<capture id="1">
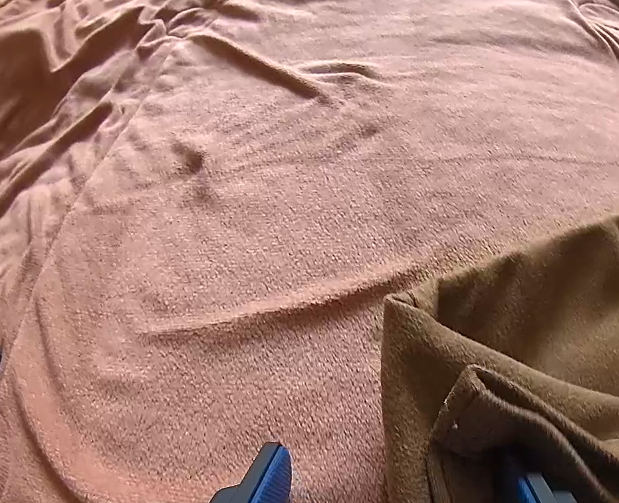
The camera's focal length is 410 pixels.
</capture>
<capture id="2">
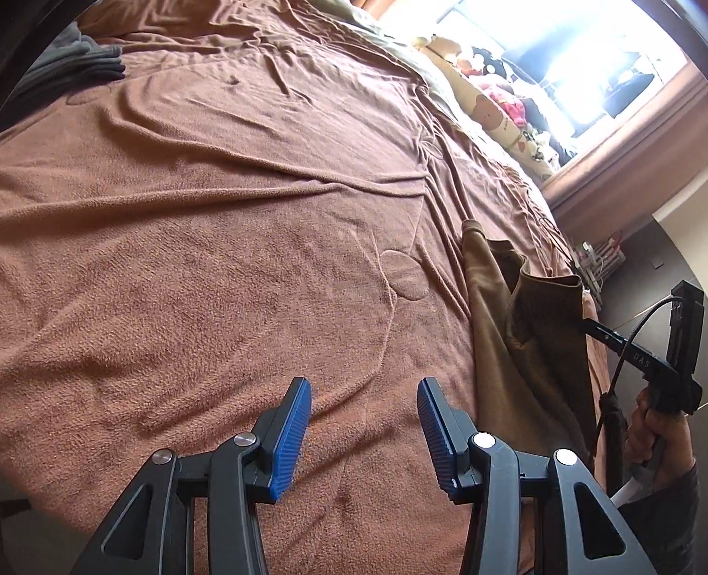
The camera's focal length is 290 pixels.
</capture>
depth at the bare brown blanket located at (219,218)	171mm
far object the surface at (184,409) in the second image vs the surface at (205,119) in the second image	the surface at (205,119) in the second image
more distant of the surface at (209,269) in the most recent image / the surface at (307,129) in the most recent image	the surface at (307,129) in the most recent image
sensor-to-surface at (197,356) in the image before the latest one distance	146mm
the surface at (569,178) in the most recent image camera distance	1240mm
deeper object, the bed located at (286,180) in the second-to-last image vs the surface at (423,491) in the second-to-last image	the bed located at (286,180) in the second-to-last image
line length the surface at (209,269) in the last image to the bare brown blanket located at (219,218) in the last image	41mm
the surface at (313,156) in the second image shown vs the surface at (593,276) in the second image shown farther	the surface at (593,276) in the second image shown
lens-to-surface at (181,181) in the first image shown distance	214mm
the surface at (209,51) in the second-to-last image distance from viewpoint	304mm
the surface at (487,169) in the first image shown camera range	176mm
